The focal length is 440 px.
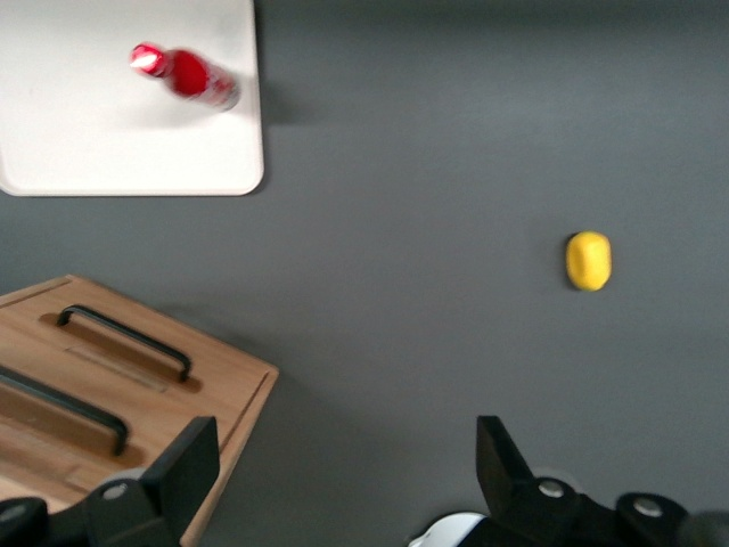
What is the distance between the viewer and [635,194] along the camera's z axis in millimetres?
596

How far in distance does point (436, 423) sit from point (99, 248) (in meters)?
0.57

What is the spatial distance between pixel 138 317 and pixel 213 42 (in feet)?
1.26

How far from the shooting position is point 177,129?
0.58 metres

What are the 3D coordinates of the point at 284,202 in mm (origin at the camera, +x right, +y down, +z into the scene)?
(-119, -99, 609)

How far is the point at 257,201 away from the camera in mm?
609

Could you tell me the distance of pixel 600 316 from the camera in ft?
2.10

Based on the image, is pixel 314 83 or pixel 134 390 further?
pixel 314 83

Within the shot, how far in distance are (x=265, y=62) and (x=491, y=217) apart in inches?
14.27

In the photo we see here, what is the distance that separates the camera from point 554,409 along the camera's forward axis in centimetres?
68.3

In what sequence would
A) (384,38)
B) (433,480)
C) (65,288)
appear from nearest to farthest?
(384,38) < (65,288) < (433,480)

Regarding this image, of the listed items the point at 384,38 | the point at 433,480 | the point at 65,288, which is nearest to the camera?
the point at 384,38

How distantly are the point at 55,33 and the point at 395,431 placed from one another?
728 millimetres

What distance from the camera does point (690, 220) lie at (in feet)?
1.98

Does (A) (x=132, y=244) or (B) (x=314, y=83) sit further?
(A) (x=132, y=244)

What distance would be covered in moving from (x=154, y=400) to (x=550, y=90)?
24.14 inches

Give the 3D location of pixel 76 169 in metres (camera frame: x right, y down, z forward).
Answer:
(-0.406, -0.145, 0.602)

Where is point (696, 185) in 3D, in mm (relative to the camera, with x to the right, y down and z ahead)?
(445, -121, 592)

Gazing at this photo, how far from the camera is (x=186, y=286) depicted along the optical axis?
0.64 metres

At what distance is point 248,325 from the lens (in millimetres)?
657

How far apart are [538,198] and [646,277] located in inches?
7.88

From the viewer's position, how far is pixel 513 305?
0.64 m

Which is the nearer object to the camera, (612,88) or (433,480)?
(612,88)
